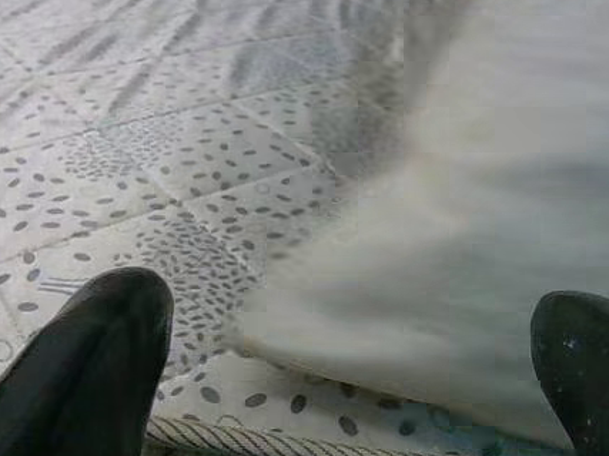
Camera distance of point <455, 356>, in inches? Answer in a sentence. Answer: The camera is separated from point <455, 356> by 7.1 inches.
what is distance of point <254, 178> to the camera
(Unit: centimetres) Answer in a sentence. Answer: Point <254, 178> is at a depth of 34.3 centimetres.
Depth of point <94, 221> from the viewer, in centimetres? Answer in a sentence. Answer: In camera coordinates, point <94, 221> has a depth of 29.7 centimetres.
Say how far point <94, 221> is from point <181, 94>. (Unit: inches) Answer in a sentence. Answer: The distance from point <94, 221> to point <181, 94> is 6.4 inches.
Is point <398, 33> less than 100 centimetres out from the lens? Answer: Yes
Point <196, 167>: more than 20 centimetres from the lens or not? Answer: Yes
